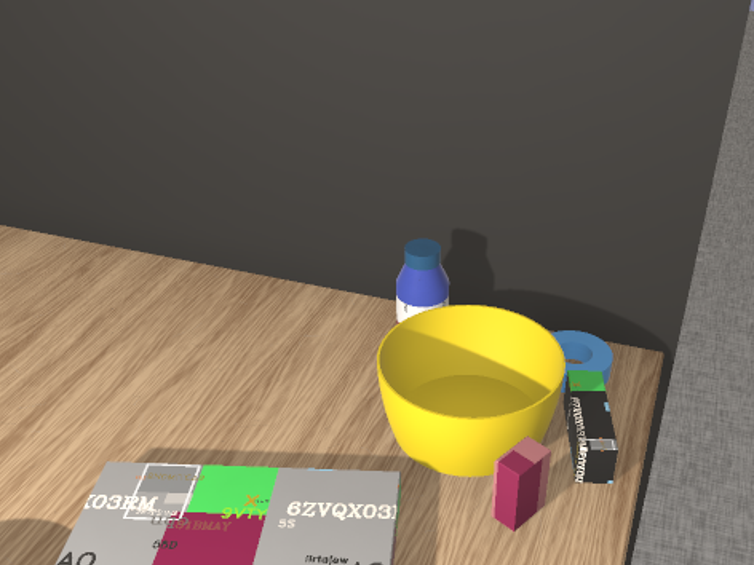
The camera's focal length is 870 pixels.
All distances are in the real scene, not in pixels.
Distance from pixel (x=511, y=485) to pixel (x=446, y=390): 16.3 cm
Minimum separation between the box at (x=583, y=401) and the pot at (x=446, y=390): 1.0 cm
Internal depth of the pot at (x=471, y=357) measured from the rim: 6.5 cm
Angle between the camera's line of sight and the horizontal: 32 deg
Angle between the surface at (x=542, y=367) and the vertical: 9 deg
